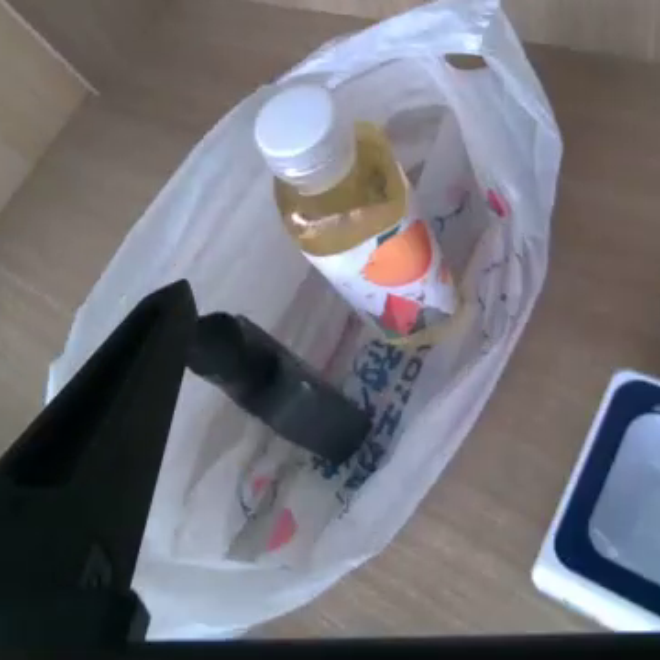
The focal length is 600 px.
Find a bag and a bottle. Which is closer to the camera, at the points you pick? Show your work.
Bag: pixel (266, 521), depth ≈ 36.6 cm
Bottle: pixel (365, 239), depth ≈ 28.3 cm
Compare the depths: 28.3 < 36.6
Closer: bottle
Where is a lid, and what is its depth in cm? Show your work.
Location: (303, 136)
Edge pixels: (277, 94), (332, 183)
Apparent size = √((332 - 277)² + (183 - 94)²) = 105 px
Real size ≈ 4.3 cm
Distance from the camera = focal length · real size / apparent size = 600 · 4.3 / 105 = 24.6 cm
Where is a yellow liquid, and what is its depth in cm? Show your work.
Location: (332, 219)
Edge pixels: (290, 234), (395, 160)
Apparent size = √((395 - 290)² + (234 - 160)²) = 128 px
Real size ≈ 6.1 cm
Distance from the camera = focal length · real size / apparent size = 600 · 6.1 / 128 = 28.6 cm
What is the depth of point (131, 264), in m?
0.307
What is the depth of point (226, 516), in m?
0.371
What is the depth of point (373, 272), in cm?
30.5
